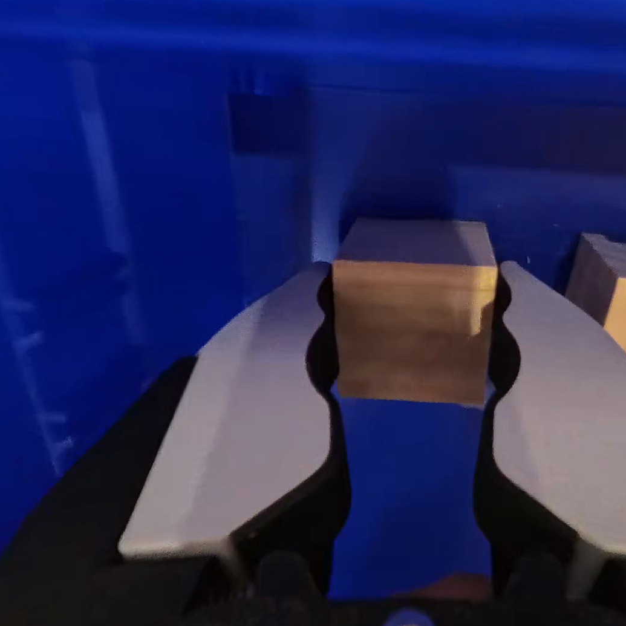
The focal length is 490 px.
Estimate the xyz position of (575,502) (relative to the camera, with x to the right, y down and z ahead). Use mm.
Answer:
(36, 26, 61)

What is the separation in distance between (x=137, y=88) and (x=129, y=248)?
0.034 metres

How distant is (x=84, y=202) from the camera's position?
0.343 feet

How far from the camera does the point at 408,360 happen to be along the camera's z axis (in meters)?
0.121

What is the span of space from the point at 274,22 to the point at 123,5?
0.014 m

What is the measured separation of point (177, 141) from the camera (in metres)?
0.127

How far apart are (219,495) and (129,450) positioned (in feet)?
0.059

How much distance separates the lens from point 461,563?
206 mm

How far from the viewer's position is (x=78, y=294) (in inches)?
4.20

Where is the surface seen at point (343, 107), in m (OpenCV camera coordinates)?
(0.010, -0.058, 0.137)

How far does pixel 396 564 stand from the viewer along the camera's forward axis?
21.5 centimetres

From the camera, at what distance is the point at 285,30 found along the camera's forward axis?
5.7 cm

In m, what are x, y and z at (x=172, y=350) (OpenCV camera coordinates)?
(-0.034, 0.009, 0.138)

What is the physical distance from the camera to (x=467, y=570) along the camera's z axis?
207mm

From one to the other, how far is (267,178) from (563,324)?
9.7 cm

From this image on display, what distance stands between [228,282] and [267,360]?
0.226ft

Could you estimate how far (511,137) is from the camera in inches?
5.01
